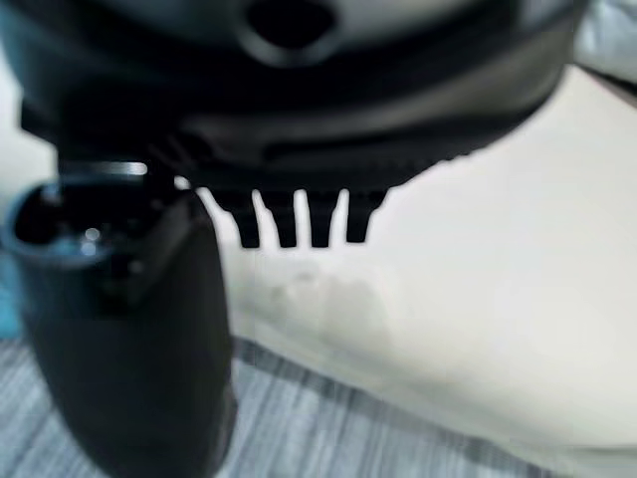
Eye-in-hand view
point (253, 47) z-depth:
4.5 cm
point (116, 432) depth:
7.1 cm
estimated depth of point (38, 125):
4.9 cm
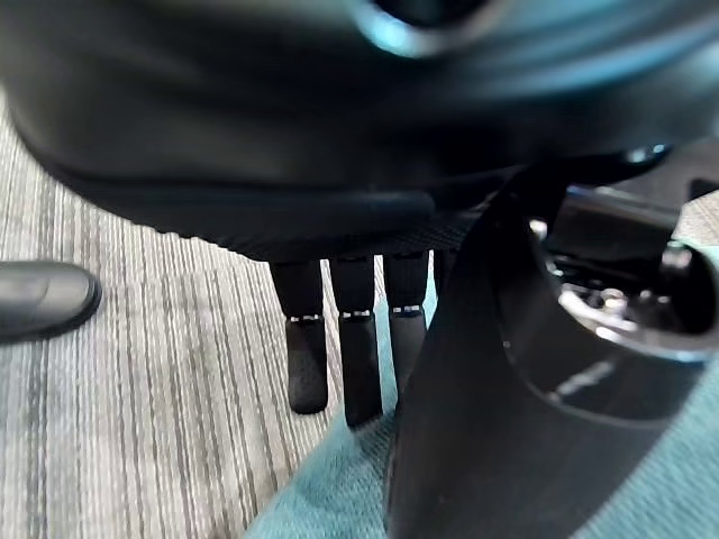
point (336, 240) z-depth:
8.5 cm
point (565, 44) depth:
4.2 cm
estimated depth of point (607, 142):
5.0 cm
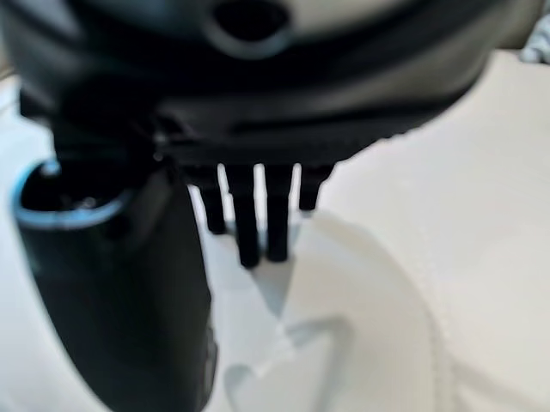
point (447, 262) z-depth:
16.5 cm
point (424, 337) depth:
14.3 cm
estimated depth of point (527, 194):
18.7 cm
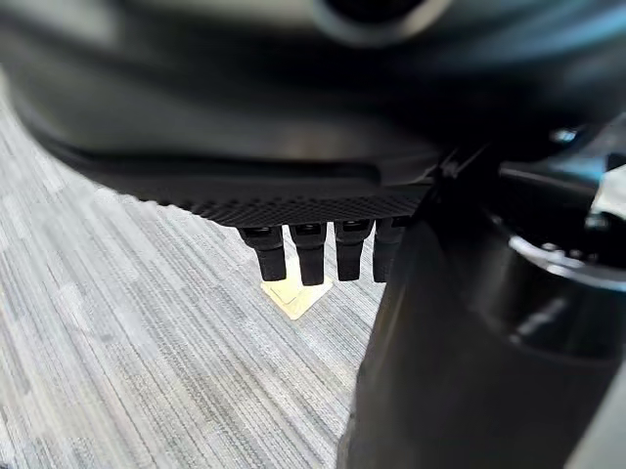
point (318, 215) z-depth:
8.6 cm
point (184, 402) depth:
64.8 cm
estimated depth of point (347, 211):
8.2 cm
